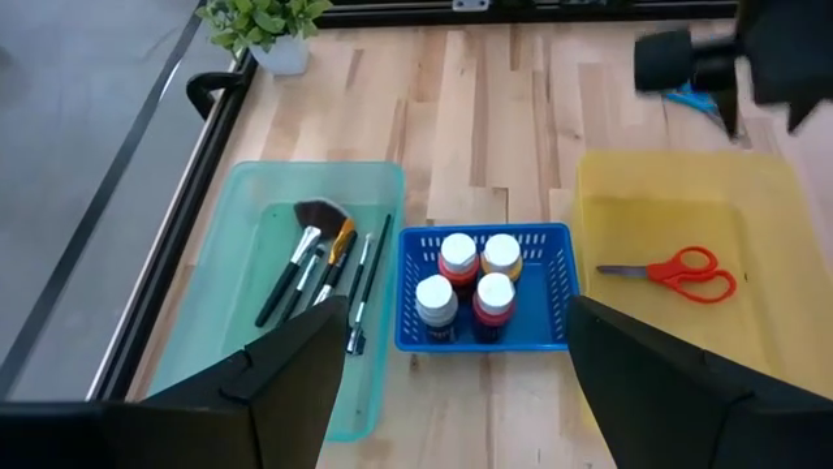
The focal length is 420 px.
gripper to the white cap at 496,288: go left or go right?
The white cap at 496,288? right.
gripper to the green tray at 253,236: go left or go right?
The green tray at 253,236? left.
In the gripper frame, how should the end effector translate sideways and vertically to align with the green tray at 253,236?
In the tool frame, pointing the fingers straight at the green tray at 253,236 calls for a shift of 20.0 centimeters to the left and 10.4 centimeters down.
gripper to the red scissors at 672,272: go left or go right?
The red scissors at 672,272? right.
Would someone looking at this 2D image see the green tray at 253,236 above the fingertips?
Yes.
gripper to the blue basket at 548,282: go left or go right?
The blue basket at 548,282? right.
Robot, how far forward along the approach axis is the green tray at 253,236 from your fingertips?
35.0 centimeters or so.
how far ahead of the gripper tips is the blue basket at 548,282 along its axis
Estimated 27.6 centimeters.
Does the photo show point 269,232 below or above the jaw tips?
In the photo, point 269,232 is above the jaw tips.
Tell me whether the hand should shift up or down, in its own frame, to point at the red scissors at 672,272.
Move down.
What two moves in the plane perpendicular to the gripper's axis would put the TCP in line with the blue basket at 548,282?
Shift 11.4 centimeters to the right and 12.4 centimeters down.
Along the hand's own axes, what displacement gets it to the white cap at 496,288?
The fingertips will meet the white cap at 496,288 after a gripper-frame move of 4.6 centimeters to the right, 8.6 centimeters down and 18.5 centimeters forward.
